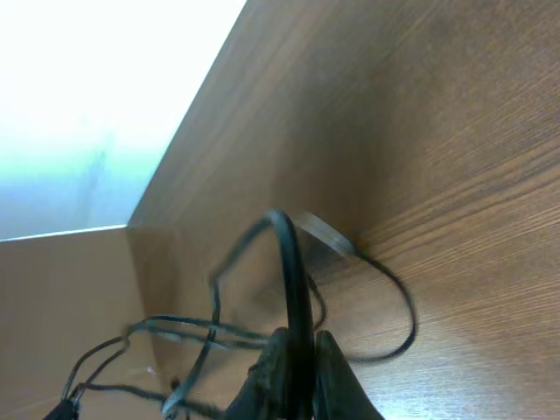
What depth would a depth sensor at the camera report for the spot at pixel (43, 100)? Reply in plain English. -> I'd estimate 24.7 inches.
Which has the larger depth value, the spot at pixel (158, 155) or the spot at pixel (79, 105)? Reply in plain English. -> The spot at pixel (158, 155) is the more distant one.
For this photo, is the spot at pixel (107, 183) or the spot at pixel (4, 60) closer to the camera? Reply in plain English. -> The nearer one is the spot at pixel (4, 60).
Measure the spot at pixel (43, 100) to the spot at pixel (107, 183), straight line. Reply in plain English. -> roughly 12.4 inches
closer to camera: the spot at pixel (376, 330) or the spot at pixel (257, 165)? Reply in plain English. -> Pretty sure it's the spot at pixel (376, 330).
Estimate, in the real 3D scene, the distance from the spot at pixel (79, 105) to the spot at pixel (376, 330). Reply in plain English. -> ~23.3 inches
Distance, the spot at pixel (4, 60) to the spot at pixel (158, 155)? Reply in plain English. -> That's roughly 14.1 inches.
